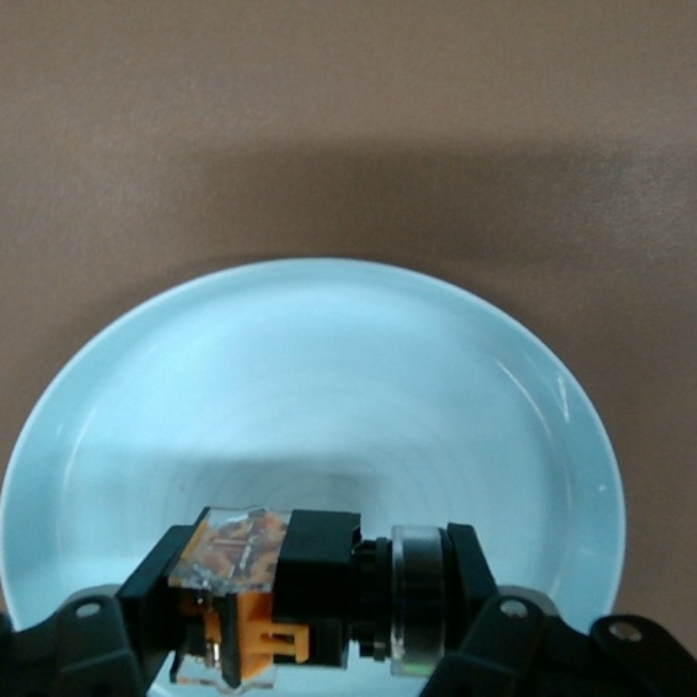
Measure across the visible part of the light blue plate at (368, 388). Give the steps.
Physical size ≈ 16.5 cm
Edge pixels: (18, 442), (609, 445)
Size in the image = √((609 - 18)² + (445 - 442)²) = 591 px
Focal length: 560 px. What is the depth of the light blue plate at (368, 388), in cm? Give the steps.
Distance = focal length × physical size / size in the image = 560 × 16.5 / 591 = 15.6 cm
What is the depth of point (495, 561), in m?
0.186
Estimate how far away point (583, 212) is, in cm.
16.3
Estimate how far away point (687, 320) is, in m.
0.173
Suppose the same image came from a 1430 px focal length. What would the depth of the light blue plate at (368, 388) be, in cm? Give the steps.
Distance = focal length × physical size / size in the image = 1430 × 16.5 / 591 = 39.9 cm
